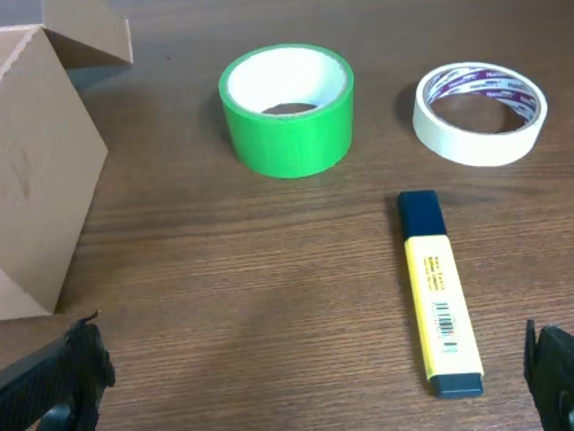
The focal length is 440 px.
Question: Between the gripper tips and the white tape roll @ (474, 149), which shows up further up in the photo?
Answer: the white tape roll @ (474, 149)

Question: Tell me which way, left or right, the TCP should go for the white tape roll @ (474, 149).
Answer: right

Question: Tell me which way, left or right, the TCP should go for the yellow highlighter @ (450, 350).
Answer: right

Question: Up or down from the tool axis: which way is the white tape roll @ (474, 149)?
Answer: down

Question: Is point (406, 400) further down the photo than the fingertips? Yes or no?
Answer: yes

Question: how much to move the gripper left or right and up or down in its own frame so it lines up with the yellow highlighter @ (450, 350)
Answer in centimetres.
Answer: right 6.0 cm, then down 8.1 cm

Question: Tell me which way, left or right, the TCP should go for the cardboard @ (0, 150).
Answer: left

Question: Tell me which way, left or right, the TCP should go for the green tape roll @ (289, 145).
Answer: left

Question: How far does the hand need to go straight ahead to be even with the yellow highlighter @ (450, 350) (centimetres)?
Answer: approx. 8.1 cm

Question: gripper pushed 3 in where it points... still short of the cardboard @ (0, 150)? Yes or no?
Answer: yes

